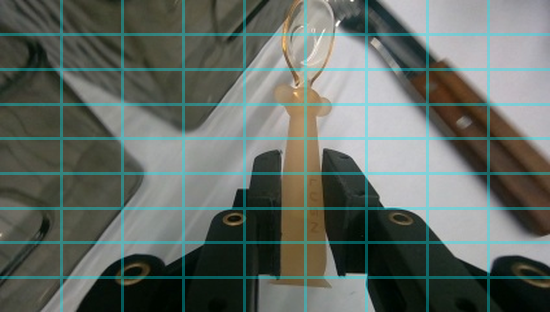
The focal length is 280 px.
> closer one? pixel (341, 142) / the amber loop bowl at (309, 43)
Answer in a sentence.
That would be the amber loop bowl at (309, 43).
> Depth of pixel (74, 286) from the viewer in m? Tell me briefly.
0.119 m from the camera.
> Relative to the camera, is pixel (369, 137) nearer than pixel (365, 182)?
no
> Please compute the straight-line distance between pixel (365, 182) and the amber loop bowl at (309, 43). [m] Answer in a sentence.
I'd say 0.082 m.
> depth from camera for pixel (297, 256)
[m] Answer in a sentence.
The depth is 0.081 m.
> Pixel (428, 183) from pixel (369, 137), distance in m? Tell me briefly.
About 0.039 m apart.
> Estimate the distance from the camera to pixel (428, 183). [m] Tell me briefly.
0.147 m or so.
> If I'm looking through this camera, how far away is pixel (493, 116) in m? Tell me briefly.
Roughly 0.151 m.
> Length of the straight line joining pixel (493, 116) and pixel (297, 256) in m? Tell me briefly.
Roughly 0.141 m.
